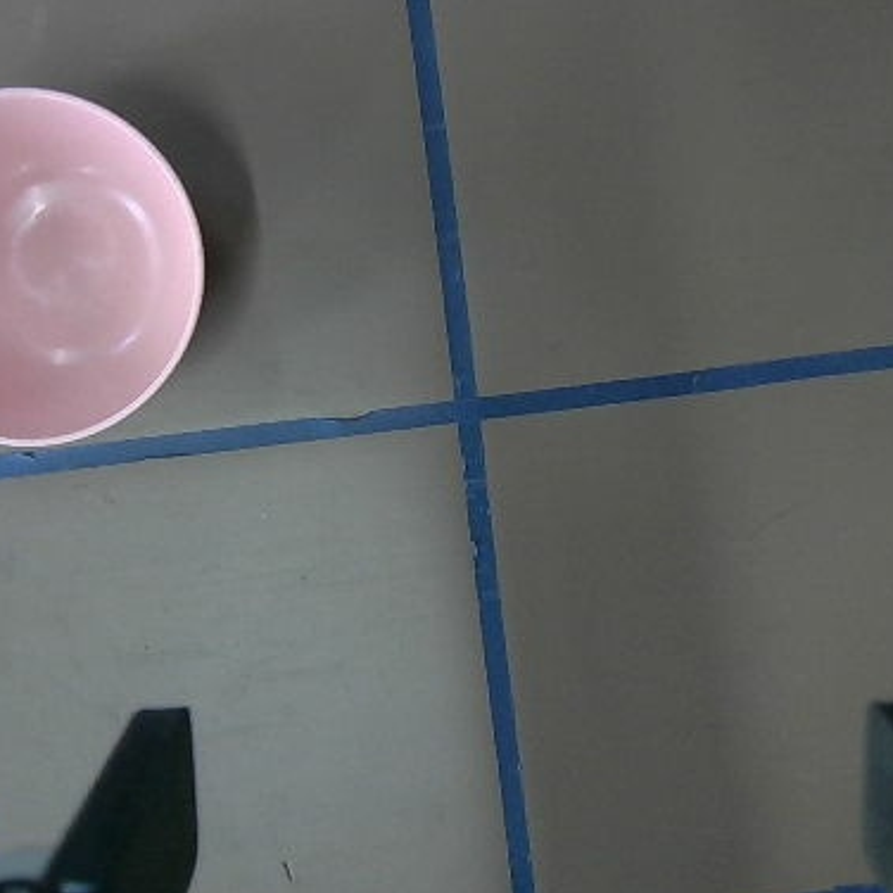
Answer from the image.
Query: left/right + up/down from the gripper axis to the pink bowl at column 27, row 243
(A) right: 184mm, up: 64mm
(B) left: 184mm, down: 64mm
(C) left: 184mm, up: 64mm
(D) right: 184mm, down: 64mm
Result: C
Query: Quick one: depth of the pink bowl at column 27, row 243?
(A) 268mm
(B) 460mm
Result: B
